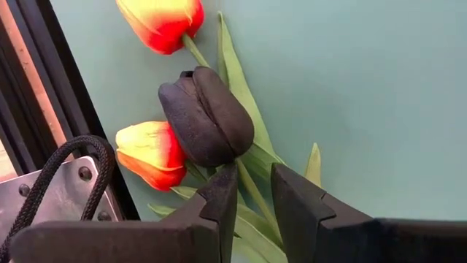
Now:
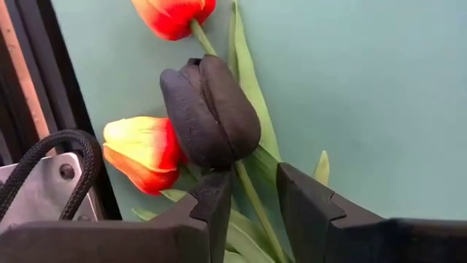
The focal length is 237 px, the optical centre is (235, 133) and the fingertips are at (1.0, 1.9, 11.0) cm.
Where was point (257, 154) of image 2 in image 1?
[252, 150]
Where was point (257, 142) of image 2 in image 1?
[252, 140]
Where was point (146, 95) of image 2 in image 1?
[148, 102]
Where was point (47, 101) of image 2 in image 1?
[62, 112]
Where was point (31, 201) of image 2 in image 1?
[56, 201]
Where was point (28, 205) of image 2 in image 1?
[53, 205]
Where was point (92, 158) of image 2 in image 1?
[106, 159]
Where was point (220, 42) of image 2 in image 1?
[210, 51]
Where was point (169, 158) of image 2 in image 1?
[175, 157]
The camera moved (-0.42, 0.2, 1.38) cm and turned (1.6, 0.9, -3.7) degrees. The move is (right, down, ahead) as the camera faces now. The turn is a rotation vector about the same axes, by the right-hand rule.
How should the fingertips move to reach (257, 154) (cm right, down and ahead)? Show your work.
Same point in image 1: (252, 150)
Lens distortion: small
Without the rotation = (252, 150) rotated by (-1.6, -0.9, 3.7) degrees = (247, 158)
Shift in x = 247 - 257 = -10 px
Pixels from centre = 247 - 235 = 12 px
Depth = (focal length × move right - pixels from centre × move ahead) / shift = (237 × (-0.42) - 12 × 1.38) / (-10) = (-99.54 - 16.56) / (-10) = -116.1 / (-10) = 11.6 cm
Right of the camera = (x - centre x) × depth / focal length = (257 - 235) × 11.6 / 237 = 1.1 cm
Down from the camera = (y - centre y) × depth / focal length = (154 - 133) × 11.6 / 237 = 1.0 cm
From the fingertips = (right, down, depth) - fingertips = (1.1, 1.0, 11.6) - (1.0, 1.9, 11.0) = (0.1, -0.9, 0.6) cm
Would closing now pinch that exact spot? maybe
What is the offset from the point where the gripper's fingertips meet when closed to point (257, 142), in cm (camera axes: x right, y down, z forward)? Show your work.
Same point in image 1: (252, 140)
Lens distortion: small
Without the rotation = (252, 140) rotated by (-1.6, -0.9, 3.7) degrees = (248, 148)
Shift in x = 248 - 257 = -9 px, too small to triangulate
Depth ≈ 9.1 cm
Right of the camera = (x - centre x) × depth / focal length = (257 - 235) × 9.1 / 237 = 0.8 cm
Down from the camera = (y - centre y) × depth / focal length = (142 - 133) × 9.1 / 237 = 0.3 cm
From the fingertips = (right, down, depth) - fingertips = (0.8, 0.3, 9.1) - (1.0, 1.9, 11.0) = (-0.2, -1.6, -1.9) cm
Would closing now pinch that exact spot? no
